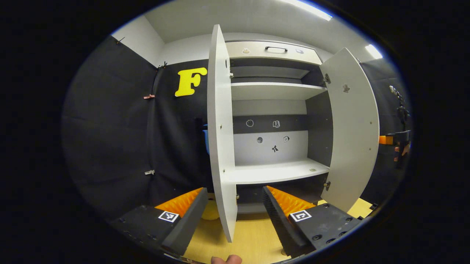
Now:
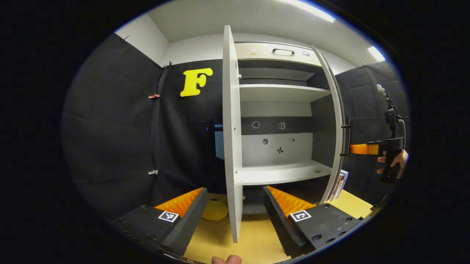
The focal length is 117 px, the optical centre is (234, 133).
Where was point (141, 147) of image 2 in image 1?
[137, 148]
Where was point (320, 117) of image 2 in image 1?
[315, 114]
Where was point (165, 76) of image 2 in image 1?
[160, 76]
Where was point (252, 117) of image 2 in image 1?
[246, 116]
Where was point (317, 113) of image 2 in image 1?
[312, 110]
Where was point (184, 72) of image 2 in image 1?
[179, 72]
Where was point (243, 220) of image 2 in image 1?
[238, 219]
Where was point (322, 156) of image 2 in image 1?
[318, 154]
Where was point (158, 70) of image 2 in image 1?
[153, 71]
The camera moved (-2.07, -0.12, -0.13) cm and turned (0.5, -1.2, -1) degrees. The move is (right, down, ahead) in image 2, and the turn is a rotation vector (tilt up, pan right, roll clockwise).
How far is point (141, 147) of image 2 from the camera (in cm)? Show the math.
In image 1: (137, 148)
Lens distortion: too large to triangulate
Depth by eye: about 67.7 cm
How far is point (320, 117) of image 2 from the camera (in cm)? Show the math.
In image 1: (315, 114)
Lens distortion: too large to triangulate
Depth by eye: about 58.9 cm
